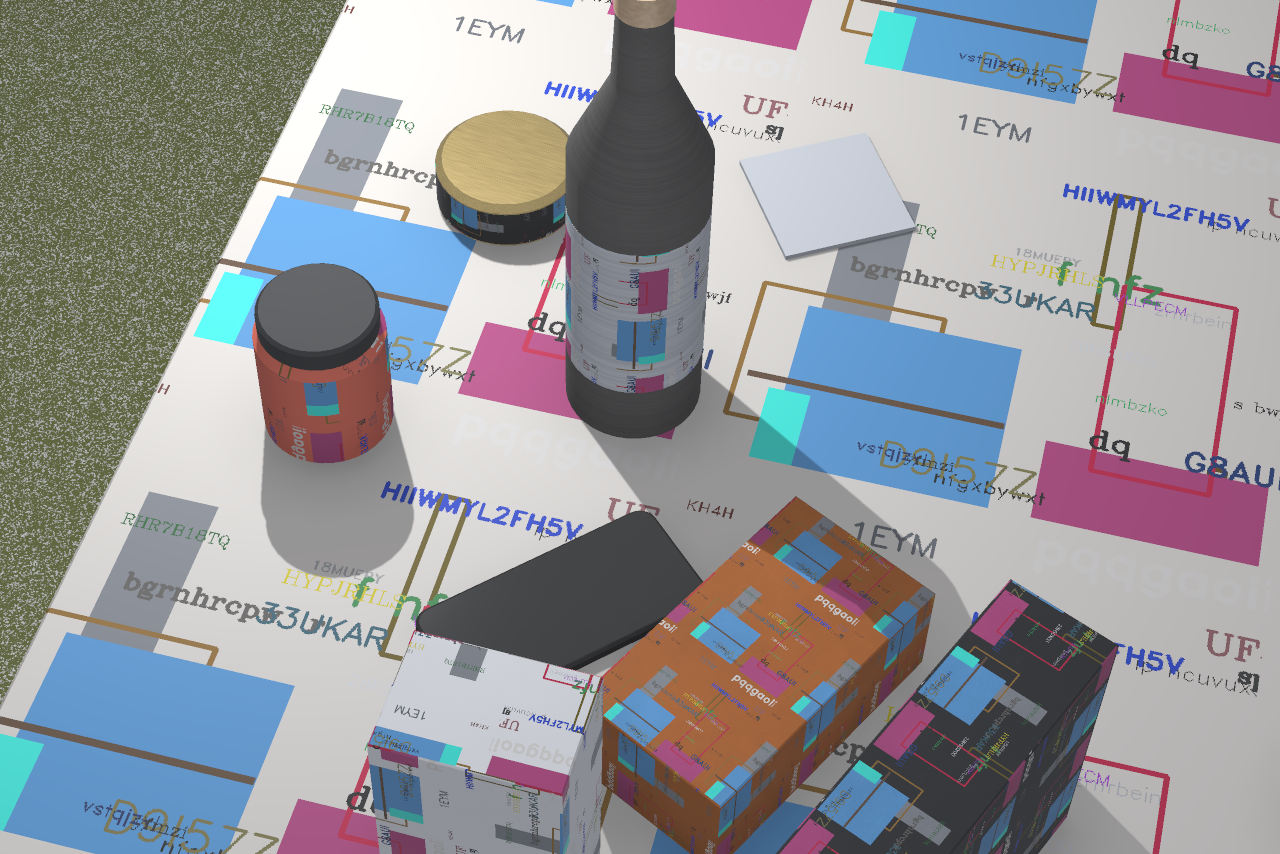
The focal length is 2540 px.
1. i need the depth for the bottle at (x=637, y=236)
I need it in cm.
Roughly 128 cm
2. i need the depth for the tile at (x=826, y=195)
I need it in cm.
Roughly 152 cm
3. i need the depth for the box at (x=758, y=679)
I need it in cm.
Roughly 123 cm
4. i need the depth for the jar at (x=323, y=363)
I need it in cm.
Roughly 132 cm
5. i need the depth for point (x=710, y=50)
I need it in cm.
Roughly 160 cm
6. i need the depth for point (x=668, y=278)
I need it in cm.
Roughly 131 cm
